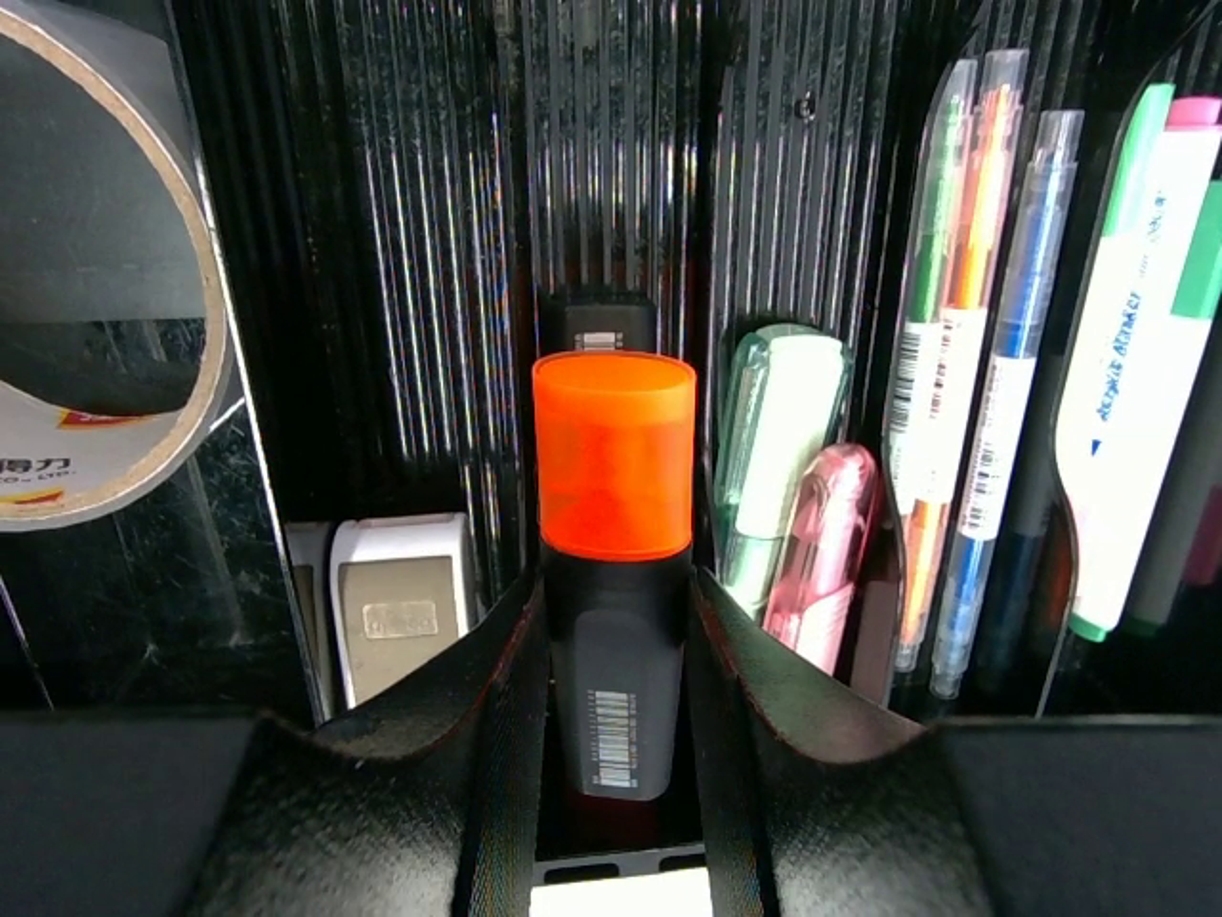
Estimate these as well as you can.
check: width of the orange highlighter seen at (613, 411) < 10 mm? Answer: No.
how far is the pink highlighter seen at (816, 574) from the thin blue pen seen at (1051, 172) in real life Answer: About 102 mm apart.
